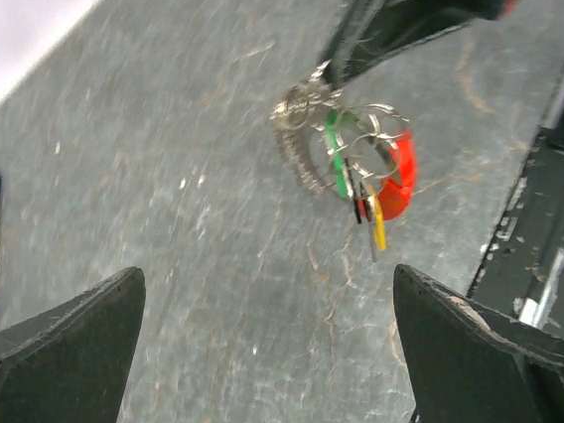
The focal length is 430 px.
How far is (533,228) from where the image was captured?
1.509 feet

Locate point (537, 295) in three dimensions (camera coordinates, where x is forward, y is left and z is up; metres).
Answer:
(0.429, -0.254, -0.084)

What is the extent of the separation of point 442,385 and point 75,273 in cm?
48.8

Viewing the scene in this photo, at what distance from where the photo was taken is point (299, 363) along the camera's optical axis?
0.428m

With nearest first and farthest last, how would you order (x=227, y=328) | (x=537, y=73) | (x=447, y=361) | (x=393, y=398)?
(x=447, y=361)
(x=393, y=398)
(x=227, y=328)
(x=537, y=73)

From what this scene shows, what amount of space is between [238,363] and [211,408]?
0.050 metres

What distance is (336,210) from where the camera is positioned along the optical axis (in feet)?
1.635

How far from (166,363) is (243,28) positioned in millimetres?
489

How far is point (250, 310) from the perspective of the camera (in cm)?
45.8

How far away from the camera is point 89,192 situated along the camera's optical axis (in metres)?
0.551

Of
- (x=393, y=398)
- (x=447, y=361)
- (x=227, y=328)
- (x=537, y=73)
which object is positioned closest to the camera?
(x=447, y=361)

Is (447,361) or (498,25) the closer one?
(447,361)

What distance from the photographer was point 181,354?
445mm

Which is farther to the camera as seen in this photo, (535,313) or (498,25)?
(498,25)

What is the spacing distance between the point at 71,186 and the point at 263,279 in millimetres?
293

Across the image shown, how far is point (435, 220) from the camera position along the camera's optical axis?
0.478 metres

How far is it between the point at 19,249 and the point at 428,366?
55.1cm

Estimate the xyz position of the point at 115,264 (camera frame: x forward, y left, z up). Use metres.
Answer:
(0.500, 0.197, -0.063)

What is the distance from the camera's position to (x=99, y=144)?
0.585 m

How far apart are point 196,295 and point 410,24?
0.364 meters

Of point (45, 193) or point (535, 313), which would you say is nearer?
point (535, 313)

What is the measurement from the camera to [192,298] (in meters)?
0.471

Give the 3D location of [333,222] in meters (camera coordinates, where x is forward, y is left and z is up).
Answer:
(0.492, -0.058, -0.013)
